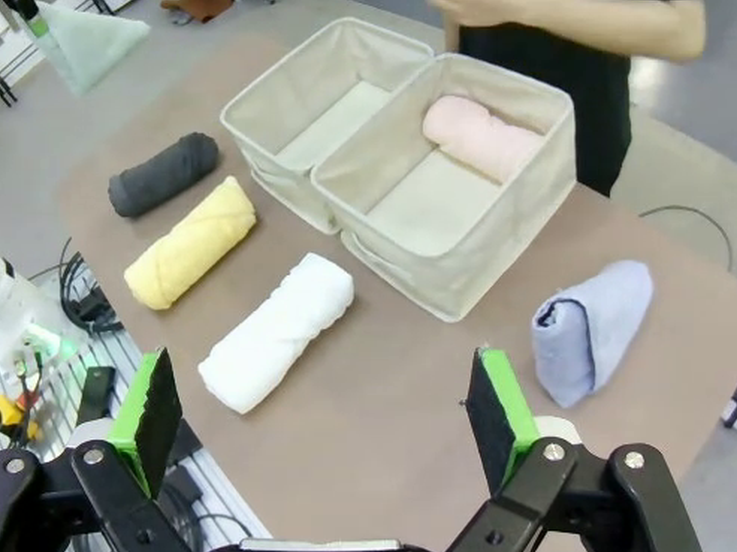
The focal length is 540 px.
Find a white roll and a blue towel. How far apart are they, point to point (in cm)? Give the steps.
White roll: at (248, 361), depth ≈ 61.8 cm
Blue towel: at (585, 329), depth ≈ 43.5 cm
Gap in the image plane ≈ 32.3 cm
Depth gap = 61.8 − 43.5 = 18.3 cm
Total distance = √(gap in the image plane² + depth gap²) = √(32.3² + 18.3²) = 37.1 cm
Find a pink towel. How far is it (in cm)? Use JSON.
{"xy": [462, 127], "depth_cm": 71.5}
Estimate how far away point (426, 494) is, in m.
0.529
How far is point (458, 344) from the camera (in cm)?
62.0
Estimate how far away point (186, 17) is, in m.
3.414
